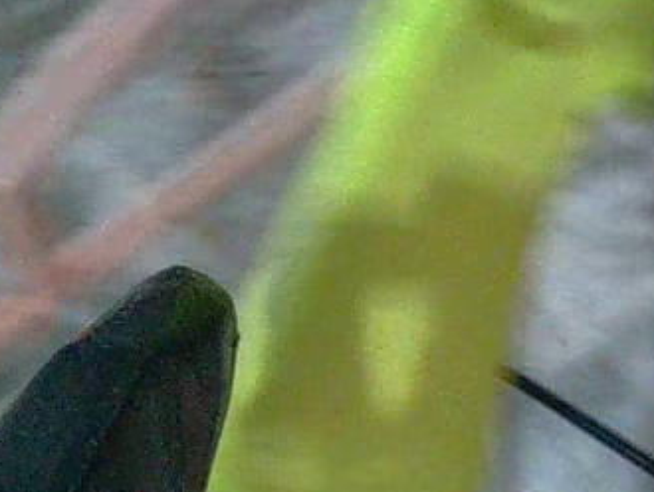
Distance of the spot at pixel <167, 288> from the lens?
93 millimeters
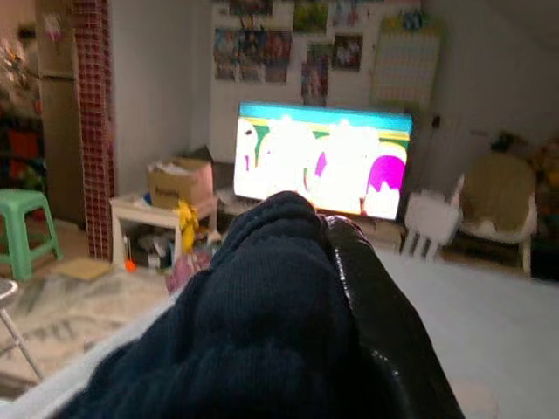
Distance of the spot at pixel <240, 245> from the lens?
78 millimeters
